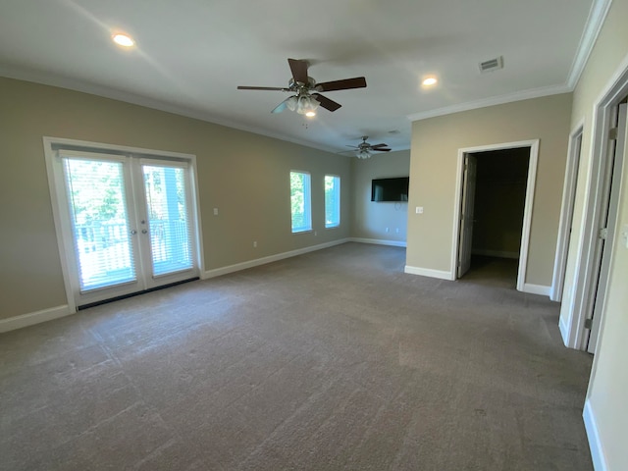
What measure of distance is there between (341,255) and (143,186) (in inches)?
168

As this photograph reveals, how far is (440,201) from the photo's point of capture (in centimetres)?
443

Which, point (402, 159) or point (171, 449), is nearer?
point (171, 449)

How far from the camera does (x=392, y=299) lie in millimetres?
3639

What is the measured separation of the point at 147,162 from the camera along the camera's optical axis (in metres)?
3.85

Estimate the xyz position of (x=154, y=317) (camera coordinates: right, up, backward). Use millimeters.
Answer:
(-1906, -979, -3174)

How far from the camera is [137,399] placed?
1.88 m

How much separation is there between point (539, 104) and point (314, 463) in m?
4.72

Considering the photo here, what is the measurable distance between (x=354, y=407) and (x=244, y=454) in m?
0.73

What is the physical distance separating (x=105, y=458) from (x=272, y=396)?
37.5 inches

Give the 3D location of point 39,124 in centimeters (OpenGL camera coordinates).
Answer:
(-306, 124, -296)

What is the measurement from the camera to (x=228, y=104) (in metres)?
3.91

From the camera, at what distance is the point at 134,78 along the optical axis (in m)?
3.05

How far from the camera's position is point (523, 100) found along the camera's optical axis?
3623 mm

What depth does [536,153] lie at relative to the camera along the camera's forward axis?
363 centimetres

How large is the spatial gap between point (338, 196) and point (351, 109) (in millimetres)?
3864

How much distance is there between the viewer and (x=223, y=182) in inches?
190

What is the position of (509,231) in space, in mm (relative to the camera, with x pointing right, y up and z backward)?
(4470, 101, -6062)

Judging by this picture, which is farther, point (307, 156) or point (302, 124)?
point (307, 156)

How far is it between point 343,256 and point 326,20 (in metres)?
4.85

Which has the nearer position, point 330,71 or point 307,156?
point 330,71

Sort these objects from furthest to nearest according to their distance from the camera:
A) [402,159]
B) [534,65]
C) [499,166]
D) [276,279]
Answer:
[402,159], [499,166], [276,279], [534,65]

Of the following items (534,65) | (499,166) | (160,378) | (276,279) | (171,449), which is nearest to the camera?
(171,449)
